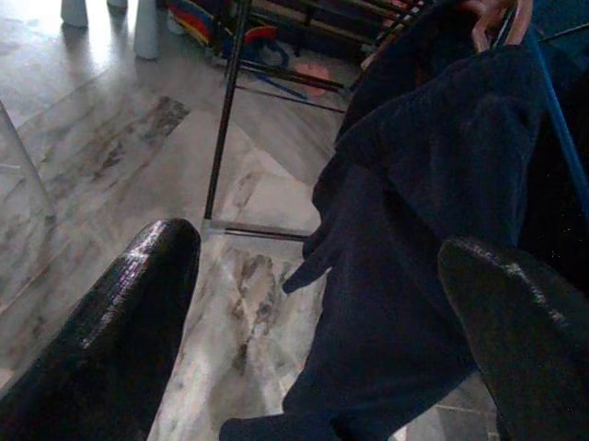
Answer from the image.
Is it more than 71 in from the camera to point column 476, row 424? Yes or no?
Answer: no
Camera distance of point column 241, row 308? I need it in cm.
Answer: 82.6 cm
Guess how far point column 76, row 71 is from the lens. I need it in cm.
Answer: 105.8 cm
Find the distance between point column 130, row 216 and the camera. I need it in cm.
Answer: 85.9 cm
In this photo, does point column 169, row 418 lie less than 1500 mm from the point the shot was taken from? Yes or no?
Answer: yes
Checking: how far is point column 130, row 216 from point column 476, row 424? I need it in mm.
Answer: 939 mm
